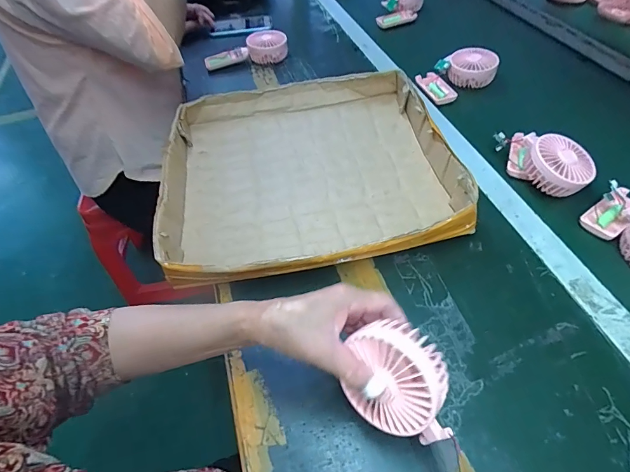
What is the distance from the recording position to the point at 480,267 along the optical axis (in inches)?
19.06

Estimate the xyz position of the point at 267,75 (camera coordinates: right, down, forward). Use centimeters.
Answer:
(-10.5, -35.4, 84.8)

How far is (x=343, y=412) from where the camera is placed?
38.6 cm

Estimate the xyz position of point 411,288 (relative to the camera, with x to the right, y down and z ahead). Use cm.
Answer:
(11.8, 6.4, 47.0)

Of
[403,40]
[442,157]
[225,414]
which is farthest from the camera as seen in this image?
[225,414]

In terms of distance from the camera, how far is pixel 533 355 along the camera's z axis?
0.407 metres

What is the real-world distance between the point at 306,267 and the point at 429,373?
222 mm

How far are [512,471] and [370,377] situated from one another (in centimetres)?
17.3

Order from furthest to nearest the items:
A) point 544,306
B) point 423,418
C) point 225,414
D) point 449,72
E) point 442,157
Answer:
point 225,414
point 449,72
point 442,157
point 544,306
point 423,418

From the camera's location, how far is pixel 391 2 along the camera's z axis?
1007mm

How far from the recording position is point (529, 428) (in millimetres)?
364

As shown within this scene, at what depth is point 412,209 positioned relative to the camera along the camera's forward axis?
0.549m

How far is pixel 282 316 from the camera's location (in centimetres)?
31.5

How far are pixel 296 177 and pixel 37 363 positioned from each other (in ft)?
1.351

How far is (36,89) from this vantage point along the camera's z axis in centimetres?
73.9

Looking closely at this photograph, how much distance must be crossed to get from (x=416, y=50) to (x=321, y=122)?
46.9 centimetres

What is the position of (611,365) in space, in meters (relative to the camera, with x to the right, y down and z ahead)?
(0.304, 0.132, 0.393)

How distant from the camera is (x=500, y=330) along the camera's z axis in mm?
427

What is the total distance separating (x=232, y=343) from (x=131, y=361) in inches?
3.72

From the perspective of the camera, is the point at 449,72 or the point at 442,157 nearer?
the point at 442,157

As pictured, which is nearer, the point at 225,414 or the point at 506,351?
the point at 506,351

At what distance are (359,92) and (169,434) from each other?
1.073 metres

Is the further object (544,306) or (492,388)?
(544,306)
